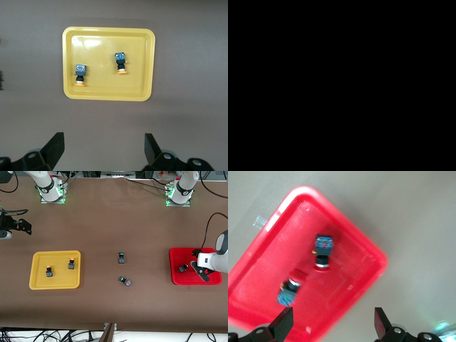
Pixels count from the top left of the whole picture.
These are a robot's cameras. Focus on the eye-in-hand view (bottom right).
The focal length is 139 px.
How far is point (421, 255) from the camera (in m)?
0.378
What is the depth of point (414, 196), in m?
0.317
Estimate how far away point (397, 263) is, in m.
0.370
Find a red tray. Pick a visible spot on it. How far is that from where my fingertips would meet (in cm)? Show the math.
Where the fingertips would meet: pixel (334, 310), depth ≈ 16.4 cm
Red tray: pixel (299, 228), depth ≈ 28.6 cm
Forward = object depth − fingertip depth = 28.6 − 16.4 = 12.2 cm
Right of the fingertips ≈ -8.0 cm
Down from the fingertips ≈ -12.4 cm
Straight-line distance = √(forward² + right² + down²) = √(12.2² + (-8.0)² + (-12.4)²) = 19.1 cm
